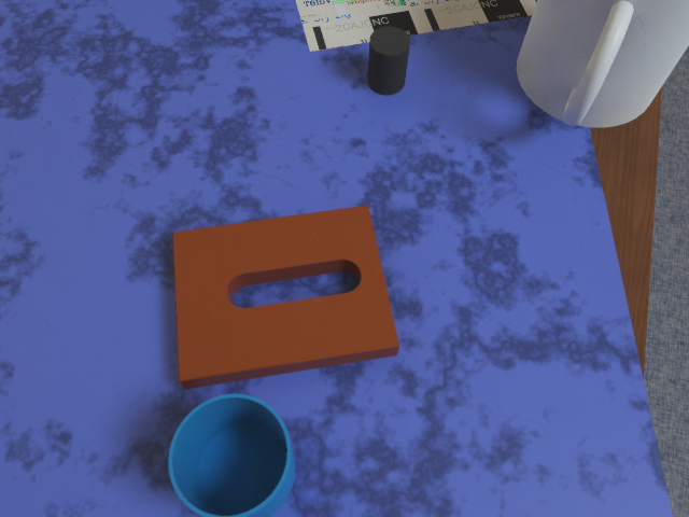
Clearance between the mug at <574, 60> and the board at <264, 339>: 111 mm
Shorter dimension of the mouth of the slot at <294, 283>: 18 mm
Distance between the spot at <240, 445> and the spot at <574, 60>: 257 mm
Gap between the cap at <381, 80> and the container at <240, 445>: 203 mm
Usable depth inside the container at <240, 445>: 40 mm
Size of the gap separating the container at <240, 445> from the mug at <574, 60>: 203 mm
